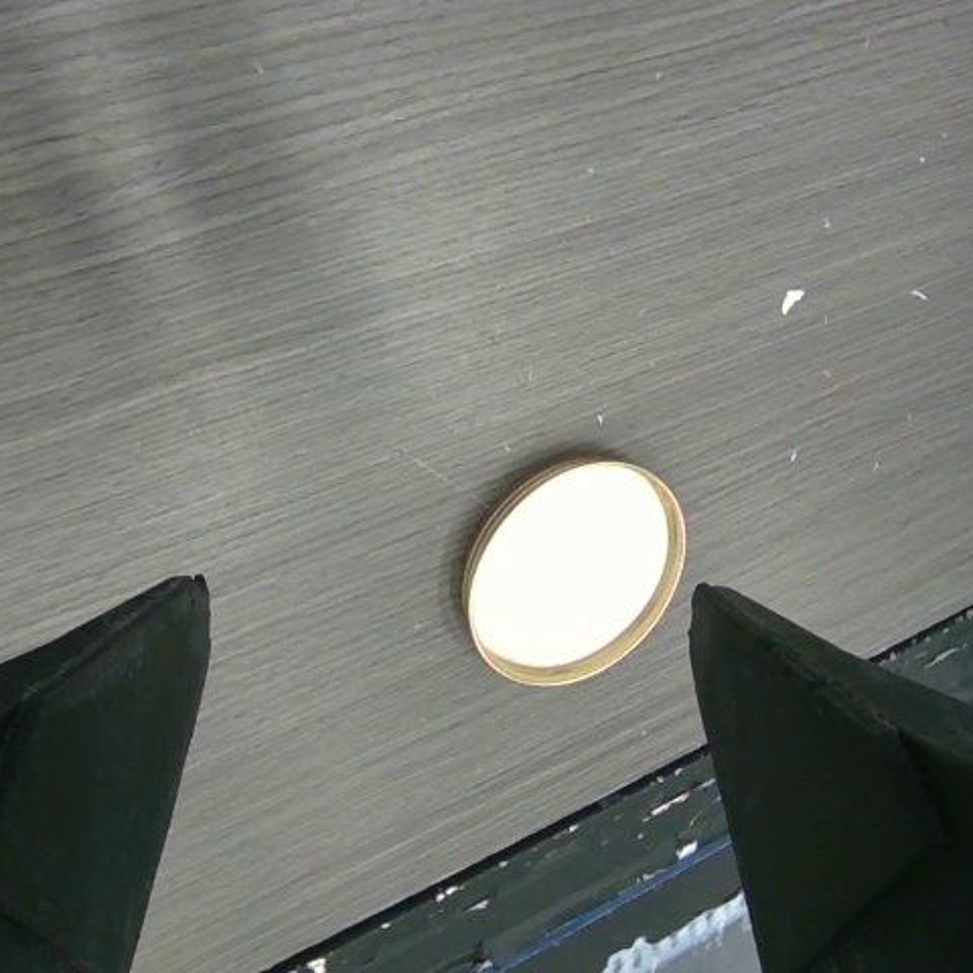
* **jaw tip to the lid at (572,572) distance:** 16 cm.
